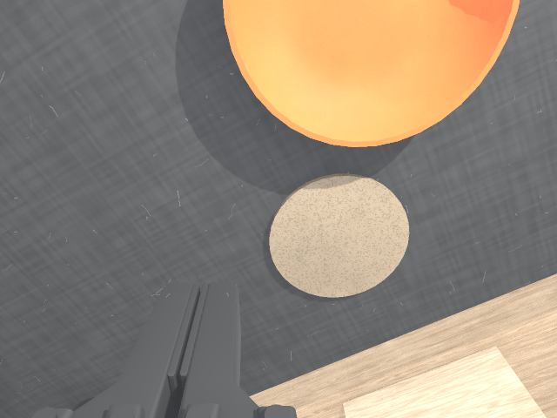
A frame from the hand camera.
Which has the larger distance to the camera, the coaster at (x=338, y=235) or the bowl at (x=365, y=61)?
coaster
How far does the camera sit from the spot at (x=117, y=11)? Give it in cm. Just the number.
20.0
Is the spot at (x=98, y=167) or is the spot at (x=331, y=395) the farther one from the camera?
spot at (x=331, y=395)
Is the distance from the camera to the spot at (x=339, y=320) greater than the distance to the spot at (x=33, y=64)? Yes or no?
Yes.
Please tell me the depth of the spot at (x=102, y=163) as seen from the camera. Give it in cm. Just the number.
23.4
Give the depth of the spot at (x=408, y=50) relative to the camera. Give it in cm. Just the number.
20.8
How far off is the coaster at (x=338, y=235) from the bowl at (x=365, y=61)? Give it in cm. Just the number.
10.7
